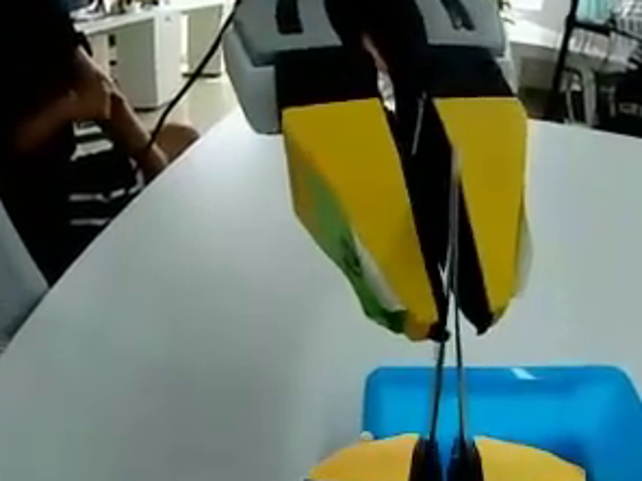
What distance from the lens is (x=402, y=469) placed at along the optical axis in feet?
0.30

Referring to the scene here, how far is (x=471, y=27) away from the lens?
0.11 meters

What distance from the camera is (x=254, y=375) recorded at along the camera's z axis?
252mm

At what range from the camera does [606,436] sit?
170 millimetres

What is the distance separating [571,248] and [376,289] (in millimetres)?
342

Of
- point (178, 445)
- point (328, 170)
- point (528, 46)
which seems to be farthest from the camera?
point (528, 46)

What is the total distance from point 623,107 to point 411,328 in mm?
2131

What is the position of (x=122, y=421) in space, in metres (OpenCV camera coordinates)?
(-0.114, 0.095, 0.221)

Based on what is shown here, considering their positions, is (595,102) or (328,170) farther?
(595,102)

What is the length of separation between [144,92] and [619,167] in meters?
3.30

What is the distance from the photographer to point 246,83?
107mm

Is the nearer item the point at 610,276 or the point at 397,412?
the point at 397,412

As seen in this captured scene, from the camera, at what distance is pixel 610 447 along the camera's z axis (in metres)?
0.17

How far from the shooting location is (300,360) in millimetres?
261

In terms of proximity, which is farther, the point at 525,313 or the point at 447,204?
the point at 525,313

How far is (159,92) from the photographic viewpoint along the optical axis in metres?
3.17

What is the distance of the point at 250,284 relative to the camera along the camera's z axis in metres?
0.32

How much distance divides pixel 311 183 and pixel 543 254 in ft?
1.04

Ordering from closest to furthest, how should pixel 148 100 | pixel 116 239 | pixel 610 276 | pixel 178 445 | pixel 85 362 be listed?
1. pixel 178 445
2. pixel 85 362
3. pixel 610 276
4. pixel 116 239
5. pixel 148 100

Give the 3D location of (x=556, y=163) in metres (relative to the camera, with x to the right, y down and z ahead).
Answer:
(0.295, -0.100, 0.521)

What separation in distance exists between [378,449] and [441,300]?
4.7 centimetres

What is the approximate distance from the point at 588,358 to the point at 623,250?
6.36 inches

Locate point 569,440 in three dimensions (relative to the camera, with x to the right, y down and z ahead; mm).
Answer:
(118, 104, 190)
